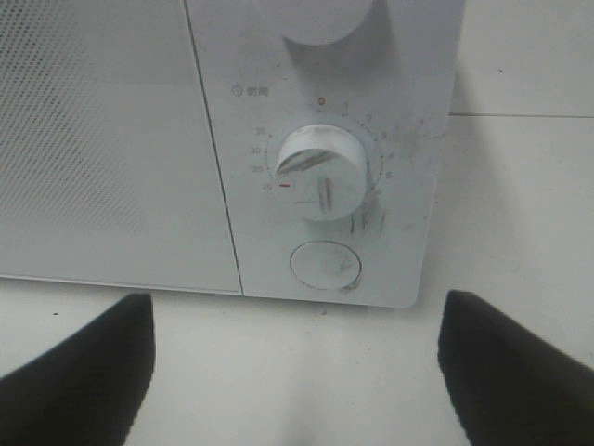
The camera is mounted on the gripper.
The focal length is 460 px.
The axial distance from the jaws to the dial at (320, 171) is 6.8 centimetres.
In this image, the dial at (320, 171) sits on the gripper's right.
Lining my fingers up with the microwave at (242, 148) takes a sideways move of 2.1 centimetres left.
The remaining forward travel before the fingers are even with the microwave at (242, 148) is 9.0 centimetres.
